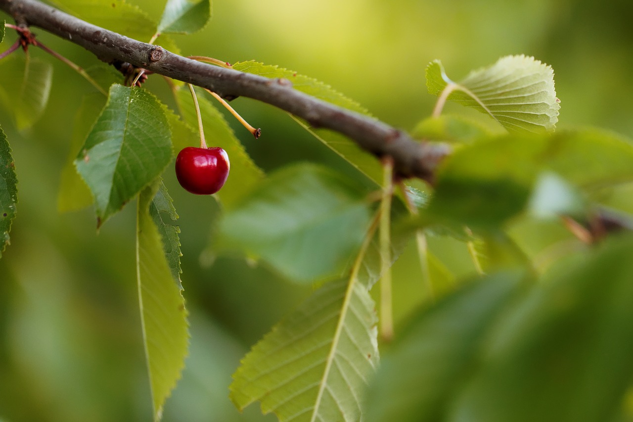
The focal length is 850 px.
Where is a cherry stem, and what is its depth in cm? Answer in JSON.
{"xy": [386, 251], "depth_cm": 27.3}
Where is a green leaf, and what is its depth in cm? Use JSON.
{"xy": [298, 221], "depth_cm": 23.5}
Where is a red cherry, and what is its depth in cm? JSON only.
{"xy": [202, 169], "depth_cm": 31.3}
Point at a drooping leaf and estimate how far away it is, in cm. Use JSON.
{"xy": [159, 305], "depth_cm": 32.3}
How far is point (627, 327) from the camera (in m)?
0.216
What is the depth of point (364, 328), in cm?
28.6
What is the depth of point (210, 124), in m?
0.353
